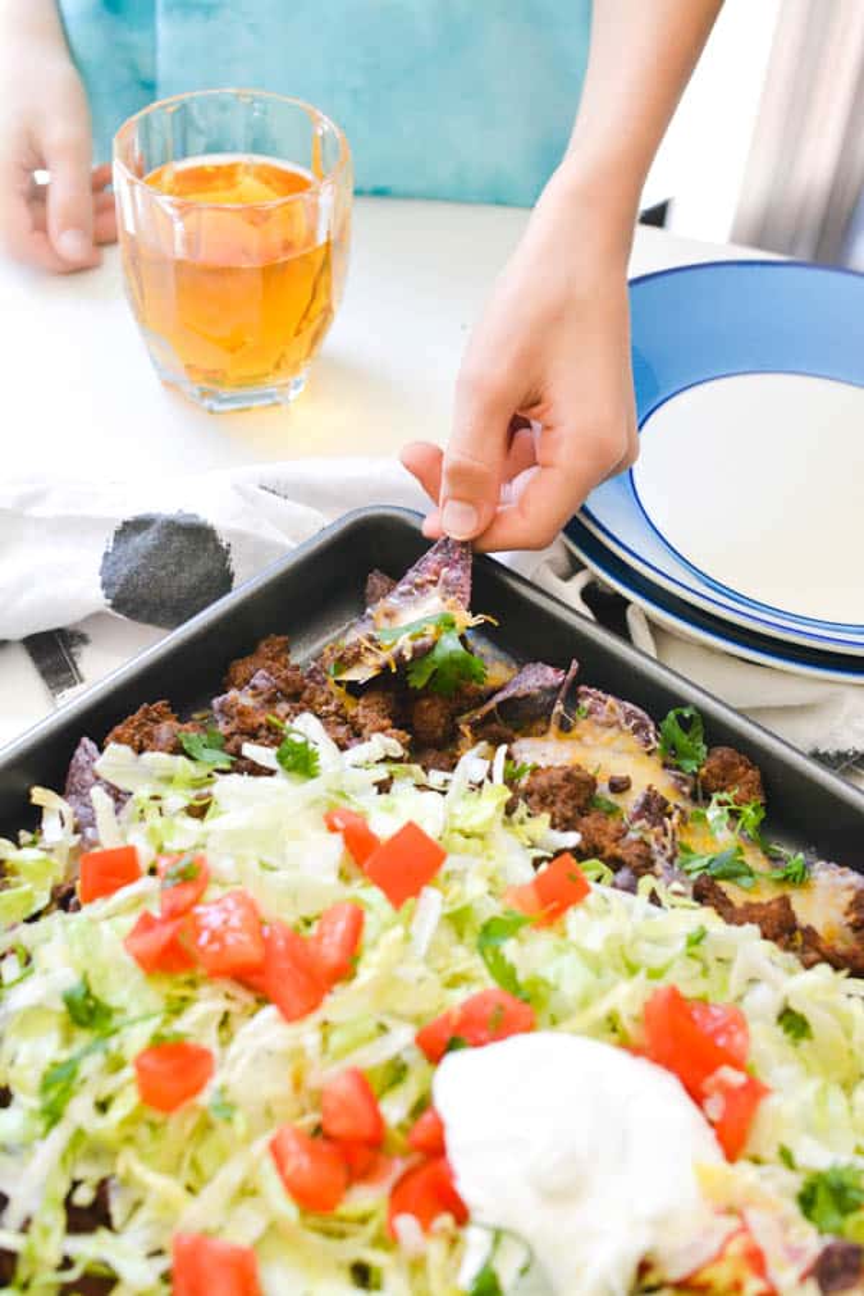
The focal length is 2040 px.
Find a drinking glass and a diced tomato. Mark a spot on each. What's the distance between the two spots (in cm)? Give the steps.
Drinking glass: at (232, 239), depth ≈ 61.6 cm
Diced tomato: at (477, 1023), depth ≈ 45.5 cm
Offset in the image plane ≈ 21.8 cm
Depth offset = 61.6 − 45.5 = 16.1 cm
Straight-line distance = √(offset in the image plane² + depth offset²) = √(21.8² + 16.1²) = 27.1 cm
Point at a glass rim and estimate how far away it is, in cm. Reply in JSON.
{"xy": [238, 92], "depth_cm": 66.8}
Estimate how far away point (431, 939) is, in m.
0.48
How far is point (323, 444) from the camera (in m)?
0.66
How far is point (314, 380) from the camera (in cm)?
68.4
